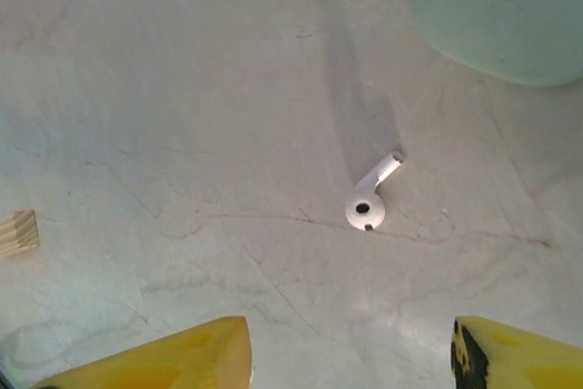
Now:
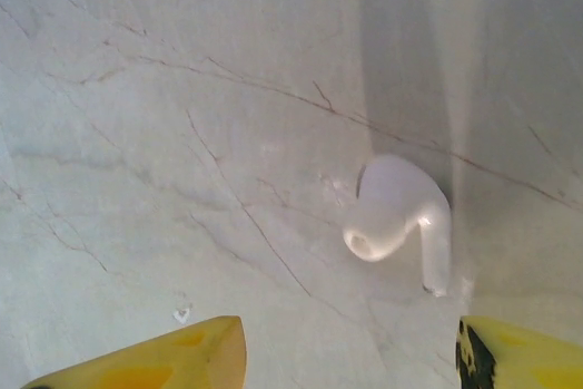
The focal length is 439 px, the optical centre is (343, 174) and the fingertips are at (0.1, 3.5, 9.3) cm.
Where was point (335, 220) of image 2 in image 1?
[324, 282]
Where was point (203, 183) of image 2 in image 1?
[253, 279]
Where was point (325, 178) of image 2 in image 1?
[314, 259]
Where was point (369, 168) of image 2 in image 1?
[334, 247]
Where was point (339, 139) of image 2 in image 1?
[316, 235]
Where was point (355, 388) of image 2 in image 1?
out of view
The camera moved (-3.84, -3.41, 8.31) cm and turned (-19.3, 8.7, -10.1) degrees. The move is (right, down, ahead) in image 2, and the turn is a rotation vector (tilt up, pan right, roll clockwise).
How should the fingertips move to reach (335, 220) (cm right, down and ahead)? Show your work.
Same point in image 1: (324, 282)
Lens distortion: small
With the camera's turn undone = (324, 282) rotated by (19.3, -8.7, 10.1) degrees = (252, 122)
Disparity in y = 122 - 220 = -98 px
Pixels from centre = 122 - 174 = -52 px
Depth = (focal length · move down - pixels from centre · move ahead) / disparity = (439 · (-3.41) - (-52) · 8.31) / (-98) = (-1496.99 - (-432.12)) / (-98) = -1064.87 / (-98) = 10.9 cm
Right of the camera = (x - centre x) · depth / focal length = (335 - 343) · 10.9 / 439 = -0.2 cm
Down from the camera = (y - centre y) · depth / focal length = (220 - 174) · 10.9 / 439 = 1.1 cm
From the fingertips = (right, down, depth) - fingertips = (-0.2, 1.1, 10.9) - (0.1, 3.5, 9.3) = (-0.3, -2.4, 1.6) cm
Between the fingers? no
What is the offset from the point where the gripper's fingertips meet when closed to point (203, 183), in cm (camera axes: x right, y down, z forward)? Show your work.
Same point in image 1: (253, 279)
Lens distortion: small
With the camera's turn undone = (253, 279) rotated by (19.3, -8.7, 10.1) degrees = (178, 107)
Disparity in y = 107 - 183 = -76 px
Pixels from centre = 107 - 174 = -67 px
Depth = (focal length · move down - pixels from centre · move ahead) / disparity = (439 · (-3.41) - (-67) · 8.31) / (-76) = (-1496.99 - (-556.77)) / (-76) = -940.22 / (-76) = 12.4 cm
Right of the camera = (x - centre x) · depth / focal length = (203 - 343) · 12.4 / 439 = -4.0 cm
Down from the camera = (y - centre y) · depth / focal length = (183 - 174) · 12.4 / 439 = 0.3 cm
From the fingertips = (right, down, depth) - fingertips = (-4.0, 0.3, 12.4) - (0.1, 3.5, 9.3) = (-4.1, -3.2, 3.1) cm
Between the fingers? no
